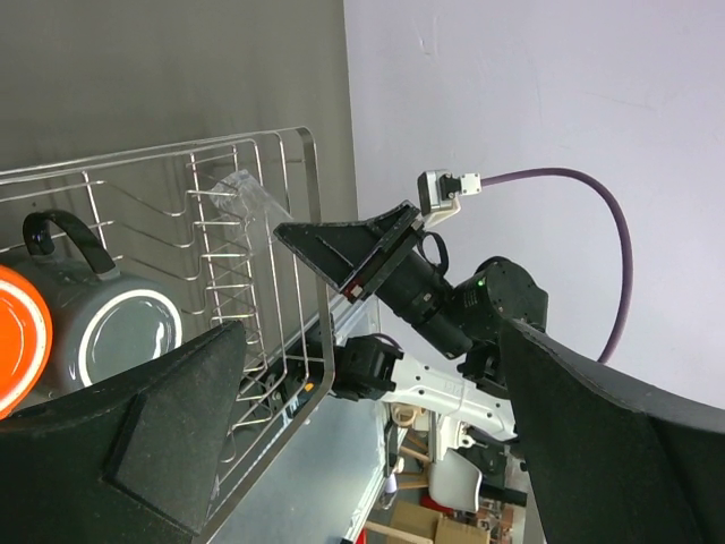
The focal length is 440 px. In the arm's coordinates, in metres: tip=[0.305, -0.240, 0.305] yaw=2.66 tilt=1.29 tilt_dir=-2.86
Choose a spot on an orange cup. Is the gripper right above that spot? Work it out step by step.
Orange cup: at (26, 328)
Where the gripper would land: (39, 293)
Offset right in the picture ≈ -0.009 m
Offset up in the picture ≈ -0.015 m
Picture right, in the arm's axes = (cos(yaw), sin(yaw)) = (cos(2.66), sin(2.66)) = (-0.886, 0.463)
Picture up, in the arm's axes = (-sin(yaw), cos(yaw)) = (-0.463, -0.886)
Move = offset right × picture right + offset up × picture up = -0.009 × (-0.886, 0.463) + (-0.015) × (-0.463, -0.886) = (0.015, 0.009) m
New position = tip + move = (0.305, -0.240) + (0.015, 0.009) = (0.320, -0.231) m
Distance to move = √(0.015² + 0.009²) = 0.017 m
Lined up (within 0.02 m)? 0.017 < 0.02, so yes
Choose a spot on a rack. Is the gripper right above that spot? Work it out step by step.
Rack: at (144, 201)
Where the gripper would land: (39, 293)
Offset right in the picture ≈ 0.157 m
Offset up in the picture ≈ 0.049 m
Picture right, in the arm's axes = (cos(yaw), sin(yaw)) = (cos(2.66), sin(2.66)) = (-0.886, 0.463)
Picture up, in the arm's axes = (-sin(yaw), cos(yaw)) = (-0.463, -0.886)
Move = offset right × picture right + offset up × picture up = 0.157 × (-0.886, 0.463) + 0.049 × (-0.463, -0.886) = (-0.162, 0.029) m
New position = tip + move = (0.305, -0.240) + (-0.162, 0.029) = (0.143, -0.211) m
Distance to move = √((-0.162)² + 0.029²) = 0.165 m
Lined up (within 0.02 m)? 0.165 ≥ 0.02, so no
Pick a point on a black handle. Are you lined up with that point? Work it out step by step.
Black handle: at (36, 229)
Where the gripper would land: (39, 293)
Offset right in the picture ≈ 0.040 m
Offset up in the picture ≈ 0.030 m
Picture right, in the arm's axes = (cos(yaw), sin(yaw)) = (cos(2.66), sin(2.66)) = (-0.886, 0.463)
Picture up, in the arm's axes = (-sin(yaw), cos(yaw)) = (-0.463, -0.886)
Move = offset right × picture right + offset up × picture up = 0.040 × (-0.886, 0.463) + 0.030 × (-0.463, -0.886) = (-0.049, -0.008) m
New position = tip + move = (0.305, -0.240) + (-0.049, -0.008) = (0.256, -0.248) m
Distance to move = √((-0.049)² + (-0.008)²) = 0.050 m
Lined up (within 0.02 m)? 0.050 ≥ 0.02, so no
